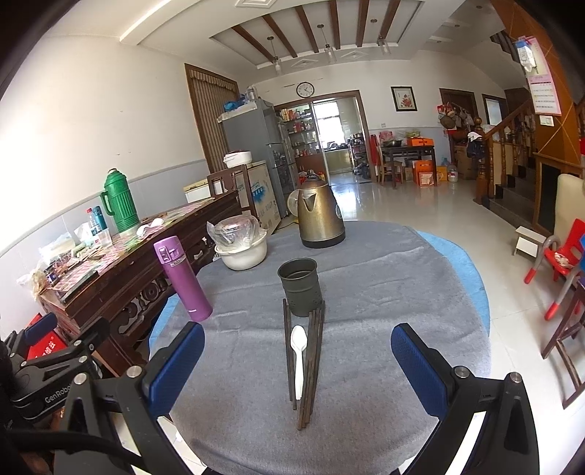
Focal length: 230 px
- How far is the grey-clothed round table at pixel (378,304) from where the picture was taken? Measure in m.
= 0.44
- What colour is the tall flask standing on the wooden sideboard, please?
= Green
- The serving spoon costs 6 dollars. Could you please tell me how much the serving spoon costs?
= The serving spoon costs 6 dollars.
- Who's farther from the camera here, the white plastic spoon at pixel (298,356) or the spot at (241,175)?
= spot at (241,175)
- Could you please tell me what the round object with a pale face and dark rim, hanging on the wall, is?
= It is a wall clock.
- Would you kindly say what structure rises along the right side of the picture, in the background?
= It is a staircase with a wooden railing.
